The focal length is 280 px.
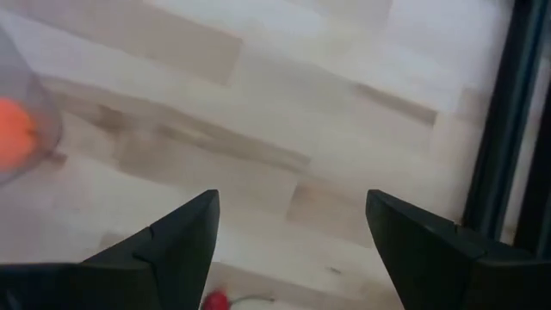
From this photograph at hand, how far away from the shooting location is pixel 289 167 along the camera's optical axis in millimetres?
229

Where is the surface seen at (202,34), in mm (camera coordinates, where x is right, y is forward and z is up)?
(-58, 226, 98)

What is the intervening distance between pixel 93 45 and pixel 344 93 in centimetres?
20.4

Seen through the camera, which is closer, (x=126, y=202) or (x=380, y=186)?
(x=126, y=202)

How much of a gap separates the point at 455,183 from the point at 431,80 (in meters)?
0.094

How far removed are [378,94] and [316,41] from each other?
2.75 inches

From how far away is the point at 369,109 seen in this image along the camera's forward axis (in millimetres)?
241

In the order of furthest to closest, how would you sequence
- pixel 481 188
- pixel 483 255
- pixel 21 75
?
pixel 481 188
pixel 21 75
pixel 483 255

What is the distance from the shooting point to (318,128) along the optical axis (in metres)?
0.234

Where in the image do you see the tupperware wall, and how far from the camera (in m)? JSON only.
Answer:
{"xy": [25, 129], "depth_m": 0.187}

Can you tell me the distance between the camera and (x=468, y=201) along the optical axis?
0.245m

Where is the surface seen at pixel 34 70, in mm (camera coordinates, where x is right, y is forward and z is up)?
(-180, 208, 64)

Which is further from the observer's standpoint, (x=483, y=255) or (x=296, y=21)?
(x=296, y=21)

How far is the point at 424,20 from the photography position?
0.252m

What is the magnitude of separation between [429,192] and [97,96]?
282 mm

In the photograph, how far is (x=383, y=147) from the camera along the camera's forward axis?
240 mm

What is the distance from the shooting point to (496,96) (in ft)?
0.833

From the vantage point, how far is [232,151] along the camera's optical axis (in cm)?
22.4
